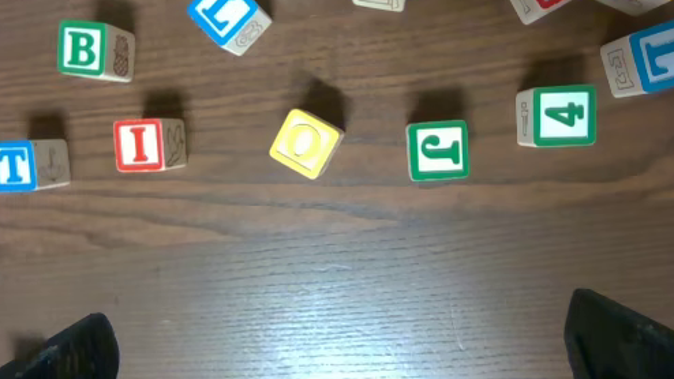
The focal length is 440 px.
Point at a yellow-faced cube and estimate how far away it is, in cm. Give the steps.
Location: (309, 138)
Edge pixels: (280, 130), (330, 157)
Span in pixels = √((330 - 280)² + (157 - 130)²) = 57 px
Physical span ≈ 3.1 cm
Depth = focal length × physical span / span in pixels = 440 × 3.1 / 57 = 23.9 cm
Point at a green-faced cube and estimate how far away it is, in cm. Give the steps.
Location: (557, 115)
Edge pixels: (555, 87), (555, 146)
Span in pixels = 146 - 87 = 59 px
Physical span ≈ 2.9 cm
Depth = focal length × physical span / span in pixels = 440 × 2.9 / 59 = 21.6 cm
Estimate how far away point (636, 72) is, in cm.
21.5
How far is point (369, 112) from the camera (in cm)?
26.3
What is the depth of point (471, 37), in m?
0.252
